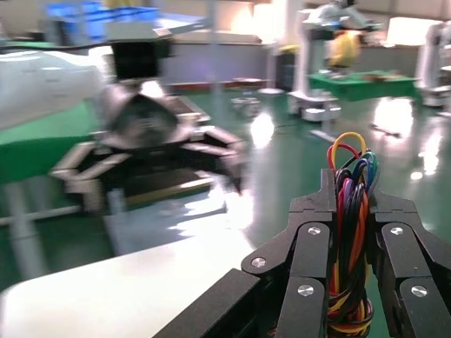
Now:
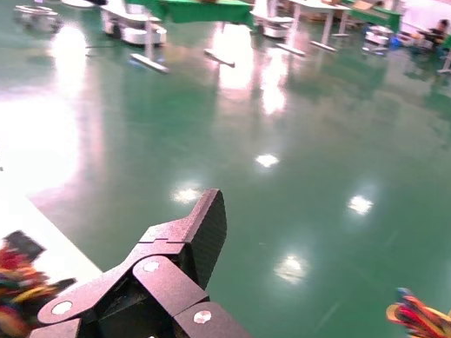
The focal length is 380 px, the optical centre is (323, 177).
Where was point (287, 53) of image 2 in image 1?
[447, 120]
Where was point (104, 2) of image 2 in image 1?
[291, 88]
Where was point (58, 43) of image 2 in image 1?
[255, 125]
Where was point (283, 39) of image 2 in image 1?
[443, 107]
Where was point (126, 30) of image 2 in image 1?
[307, 110]
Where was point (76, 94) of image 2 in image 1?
[269, 166]
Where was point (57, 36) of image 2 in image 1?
[256, 119]
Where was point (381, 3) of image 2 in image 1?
out of view
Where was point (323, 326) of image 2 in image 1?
out of view
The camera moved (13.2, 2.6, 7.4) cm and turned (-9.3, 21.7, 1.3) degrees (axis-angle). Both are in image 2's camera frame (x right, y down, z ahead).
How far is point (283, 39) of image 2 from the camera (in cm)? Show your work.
Match in image 1: (443, 107)
Lens distortion: small
With the camera's turn undone = (443, 107) rotated by (9.3, -21.7, -1.3) degrees = (295, 44)
Shift in x = 295 - 283 = 12 px
Pixels from centre = 295 - 323 = -28 px
Depth = (focal length * move right - pixels from centre * move ahead) / shift = (380 * 13.2 - (-28) * 7.4) / 12 = (5016 - (-207.2)) / 12 = 5223.2 / 12 = 435.3 cm
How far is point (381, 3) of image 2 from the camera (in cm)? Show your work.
Match in image 1: out of view, so can't triangulate
Depth ~ 496.8 cm
